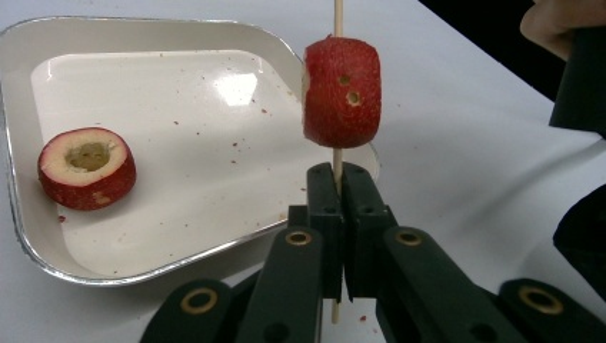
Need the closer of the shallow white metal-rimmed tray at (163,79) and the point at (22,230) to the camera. point at (22,230)
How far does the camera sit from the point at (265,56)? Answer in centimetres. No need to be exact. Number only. 22
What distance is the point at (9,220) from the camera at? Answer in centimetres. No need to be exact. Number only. 11
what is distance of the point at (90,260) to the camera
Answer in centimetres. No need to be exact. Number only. 11
